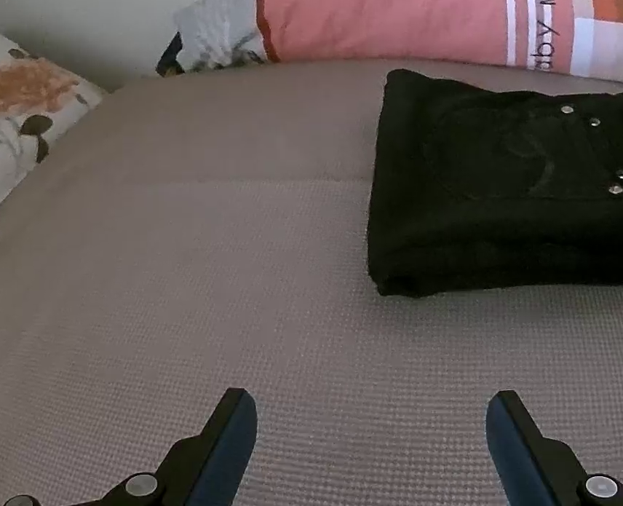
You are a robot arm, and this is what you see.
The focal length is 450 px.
Measured from the camera, the farther of the spot at pixel (397, 466) and the spot at pixel (445, 225) is the spot at pixel (445, 225).
Measured from the camera, the farther of the spot at pixel (236, 440) and the spot at pixel (434, 73) is the spot at pixel (434, 73).
Measured from the camera, the farther of the spot at pixel (443, 6) and the spot at pixel (308, 383) is the spot at pixel (443, 6).
A string stretched from the spot at pixel (308, 383) to the spot at pixel (397, 466) would measure 6 cm.
The actual distance between the spot at pixel (443, 6) and the spot at pixel (445, 225) is close to 33 cm.
The actual distance between the spot at pixel (434, 73) and the spot at pixel (476, 326) is close to 34 cm.
The spot at pixel (476, 326) sits 22 cm from the camera.
